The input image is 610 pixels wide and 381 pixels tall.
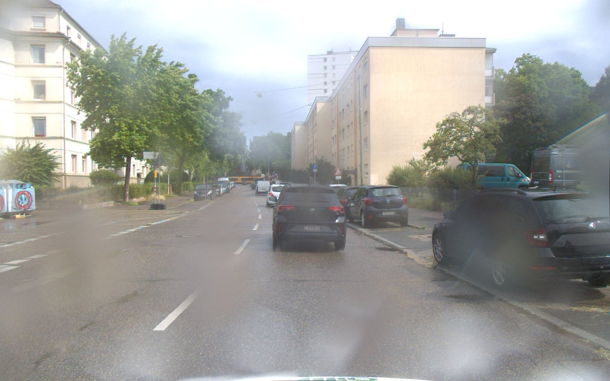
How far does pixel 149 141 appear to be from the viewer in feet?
109

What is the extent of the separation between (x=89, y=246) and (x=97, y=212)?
607 inches

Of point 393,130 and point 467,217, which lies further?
point 393,130

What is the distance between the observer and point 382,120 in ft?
177

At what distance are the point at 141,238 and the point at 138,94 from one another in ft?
75.7

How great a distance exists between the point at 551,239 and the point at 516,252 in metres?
0.50

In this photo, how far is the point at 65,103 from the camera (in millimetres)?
45755

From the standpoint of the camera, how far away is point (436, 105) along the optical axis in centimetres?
5431

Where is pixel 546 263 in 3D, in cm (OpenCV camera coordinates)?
(322, 99, 697)

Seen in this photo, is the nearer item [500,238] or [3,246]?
[500,238]

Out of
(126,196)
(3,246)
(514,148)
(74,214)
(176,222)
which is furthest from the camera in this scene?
(514,148)

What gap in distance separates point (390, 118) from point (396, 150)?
3.29 metres

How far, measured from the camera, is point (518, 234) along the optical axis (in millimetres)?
7372

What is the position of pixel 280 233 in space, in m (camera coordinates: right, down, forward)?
(-0.67, 0.99, 11.58)

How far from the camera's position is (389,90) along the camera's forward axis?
5396cm

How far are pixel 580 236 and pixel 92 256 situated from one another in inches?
359

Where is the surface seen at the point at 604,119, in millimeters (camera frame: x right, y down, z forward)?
(30883, -6782, 53864)

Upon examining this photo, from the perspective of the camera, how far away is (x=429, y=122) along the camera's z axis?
54.3m

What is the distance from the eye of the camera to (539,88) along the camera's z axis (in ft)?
184

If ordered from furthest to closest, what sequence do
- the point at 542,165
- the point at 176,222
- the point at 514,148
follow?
1. the point at 514,148
2. the point at 542,165
3. the point at 176,222

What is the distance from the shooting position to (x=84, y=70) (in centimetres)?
3362

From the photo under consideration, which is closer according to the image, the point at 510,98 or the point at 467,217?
the point at 467,217

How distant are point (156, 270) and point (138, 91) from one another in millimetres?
27952
